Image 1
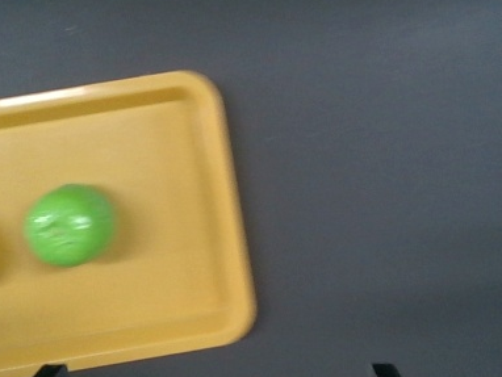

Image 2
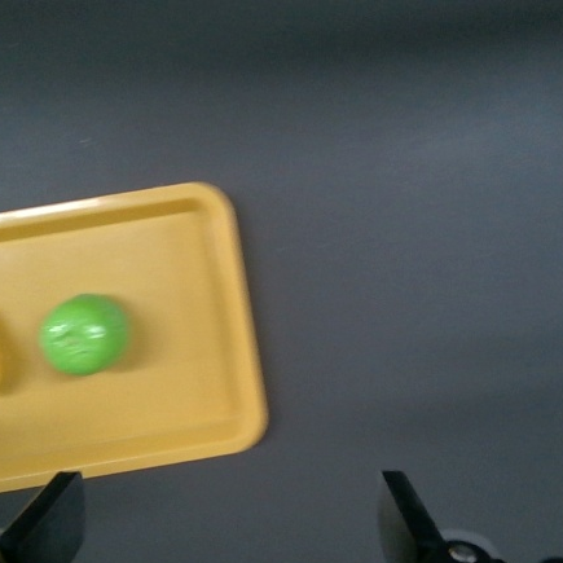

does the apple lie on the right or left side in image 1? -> left
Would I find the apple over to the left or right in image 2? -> left
